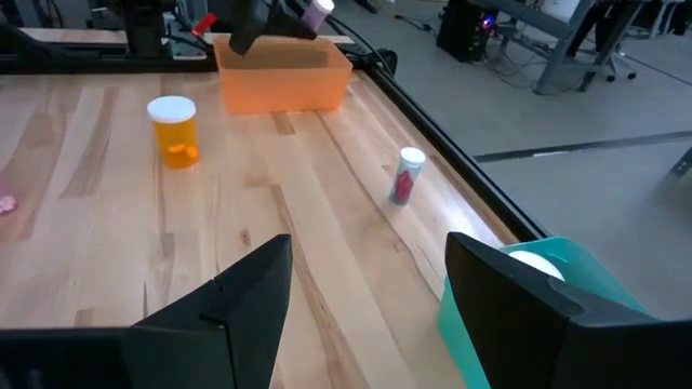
Should the gripper move to the right or to the left in order to pull away from the teal bin seen at (568, 255)?
Answer:
Left.
Name the object, the orange bin seen at (289, 76) or the white cap seen at (171, 109), that is farther from the gripper's fingertips.
Answer:
The orange bin.
To end up at the orange bin seen at (289, 76), does the teal bin seen at (568, 255) have to move farther from the camera or closer to it?
Answer:
Farther.
To get the teal bin seen at (568, 255) onto the white cap seen at (171, 109), is the required image direction down or up?
Answer:
Up.
